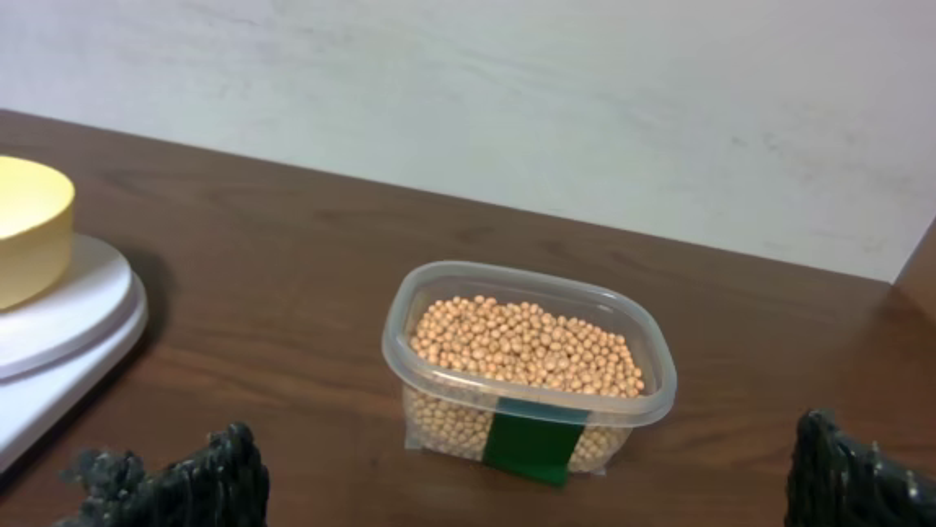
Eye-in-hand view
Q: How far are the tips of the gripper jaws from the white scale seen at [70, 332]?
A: about 292 mm
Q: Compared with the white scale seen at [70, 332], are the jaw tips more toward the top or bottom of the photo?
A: bottom
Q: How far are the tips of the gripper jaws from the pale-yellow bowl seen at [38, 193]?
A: about 355 mm
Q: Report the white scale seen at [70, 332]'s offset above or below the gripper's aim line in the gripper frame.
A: down by 61 mm
